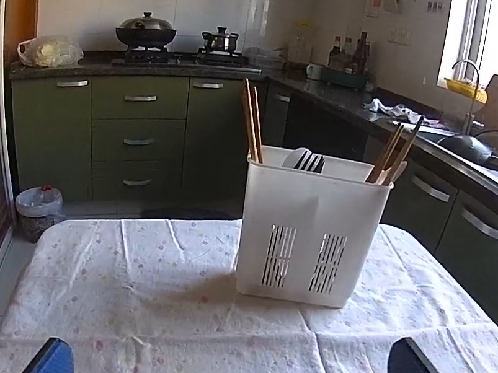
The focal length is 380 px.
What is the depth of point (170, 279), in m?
0.444
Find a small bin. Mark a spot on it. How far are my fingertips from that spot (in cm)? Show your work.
Where the fingertips would meet: at (229, 336), depth ≈ 13.1 cm
Small bin: at (307, 231), depth ≈ 38.1 cm
Ahead = object depth - fingertip depth = 38.1 - 13.1 = 25.0 cm
Right of the fingertips ≈ 7.9 cm
Down from the fingertips ≈ -4.1 cm
Straight-line distance = √(ahead² + right² + down²) = √(25.0² + 7.9² + (-4.1)²) = 26.5 cm
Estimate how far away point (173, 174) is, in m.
1.994
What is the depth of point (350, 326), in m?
0.406
